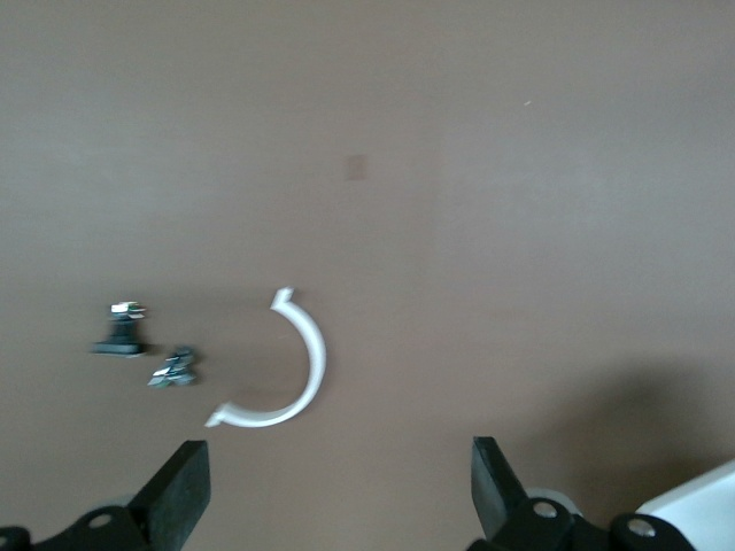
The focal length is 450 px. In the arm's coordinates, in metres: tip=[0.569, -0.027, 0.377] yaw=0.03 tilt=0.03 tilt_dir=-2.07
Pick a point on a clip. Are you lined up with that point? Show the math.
Clip: at (317, 358)
Where the gripper would land: (368, 295)
Error right in the picture ~ -0.062 m
Error up in the picture ~ -0.075 m
Picture right, in the arm's axes = (cos(yaw), sin(yaw)) = (cos(0.03), sin(0.03)) = (1.000, 0.030)
Picture up, in the arm's axes = (-sin(yaw), cos(yaw)) = (-0.030, 1.000)
Move = error right * picture right + error up * picture up = -0.062 * (1.000, 0.030) + (-0.075) * (-0.030, 1.000) = (-0.060, -0.077) m
New position = tip + move = (0.569, -0.027) + (-0.060, -0.077) = (0.509, -0.104) m
Distance to move = sqrt((-0.060)**2 + (-0.077)**2) = 0.098 m
Lined up (within 0.02 m)? 0.098 >= 0.02, so no
